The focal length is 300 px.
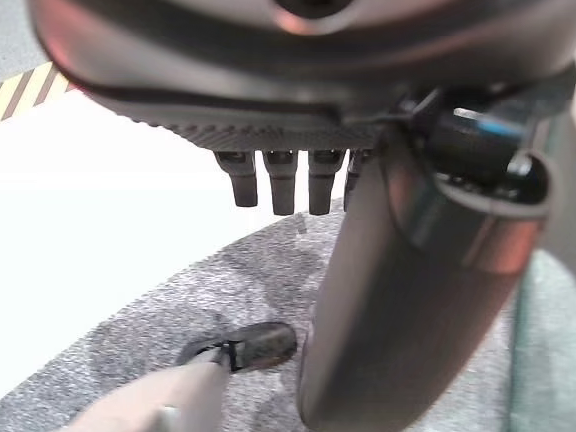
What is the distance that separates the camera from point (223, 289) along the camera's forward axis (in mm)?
508

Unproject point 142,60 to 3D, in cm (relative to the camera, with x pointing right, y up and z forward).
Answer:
(-2.3, 2.4, 4.9)

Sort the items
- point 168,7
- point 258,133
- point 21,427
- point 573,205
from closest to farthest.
point 168,7 → point 258,133 → point 573,205 → point 21,427

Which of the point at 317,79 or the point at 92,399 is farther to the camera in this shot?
the point at 92,399

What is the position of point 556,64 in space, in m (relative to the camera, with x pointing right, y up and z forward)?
(0.047, 0.027, 0.050)

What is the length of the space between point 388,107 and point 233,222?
1.637 feet

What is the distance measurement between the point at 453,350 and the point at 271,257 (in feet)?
1.58

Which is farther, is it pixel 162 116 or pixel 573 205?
pixel 573 205

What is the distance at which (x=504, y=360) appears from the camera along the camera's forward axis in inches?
20.17

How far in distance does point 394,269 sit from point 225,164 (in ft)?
0.40

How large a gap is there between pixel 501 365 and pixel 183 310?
56.6cm

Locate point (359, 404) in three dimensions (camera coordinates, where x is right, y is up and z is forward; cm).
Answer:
(1.6, -4.3, 6.7)

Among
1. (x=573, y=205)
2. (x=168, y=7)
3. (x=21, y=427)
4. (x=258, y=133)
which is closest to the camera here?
(x=168, y=7)

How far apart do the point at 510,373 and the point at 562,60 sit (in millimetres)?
655

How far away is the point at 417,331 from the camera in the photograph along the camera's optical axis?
49 mm

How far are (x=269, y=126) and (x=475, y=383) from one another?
63.2 cm

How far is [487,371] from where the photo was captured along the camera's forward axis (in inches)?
19.91

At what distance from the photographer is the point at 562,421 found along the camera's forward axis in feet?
1.60

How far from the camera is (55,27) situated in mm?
47

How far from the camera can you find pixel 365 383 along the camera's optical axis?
2.40 inches

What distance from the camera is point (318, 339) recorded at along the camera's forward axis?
6.7cm

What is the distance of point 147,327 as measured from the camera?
48.8cm

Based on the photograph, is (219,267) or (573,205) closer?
(573,205)
